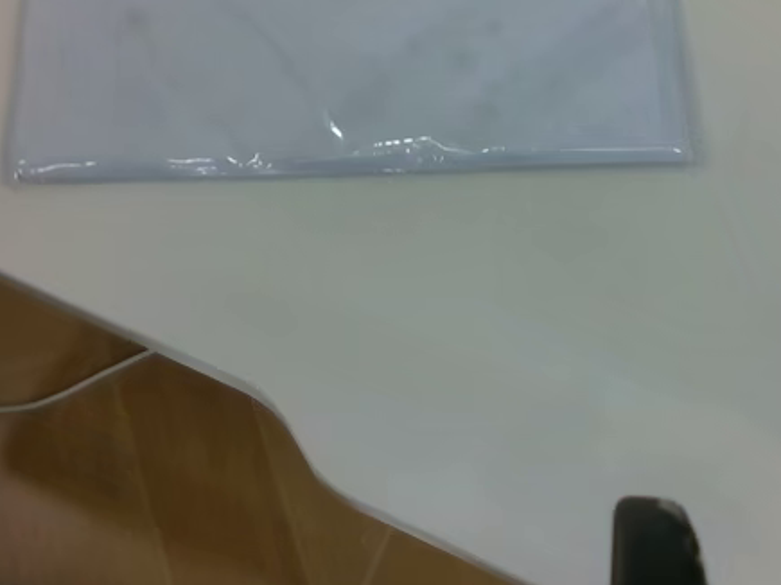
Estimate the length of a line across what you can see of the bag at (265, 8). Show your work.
True span ~ 31.8 cm
Edge pixels: (22, 8), (677, 8)
Span in the image = 677 - 22 = 655 px
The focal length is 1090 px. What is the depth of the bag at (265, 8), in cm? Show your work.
Distance from the camera = focal length * true span / span in the image = 1090 * 31.8 / 655 = 52.9 cm
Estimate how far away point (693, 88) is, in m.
0.522
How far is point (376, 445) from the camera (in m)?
0.454
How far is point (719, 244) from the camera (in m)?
0.492
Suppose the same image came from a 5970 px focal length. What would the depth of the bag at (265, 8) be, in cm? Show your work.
Distance from the camera = focal length * true span / span in the image = 5970 * 31.8 / 655 = 289.8 cm
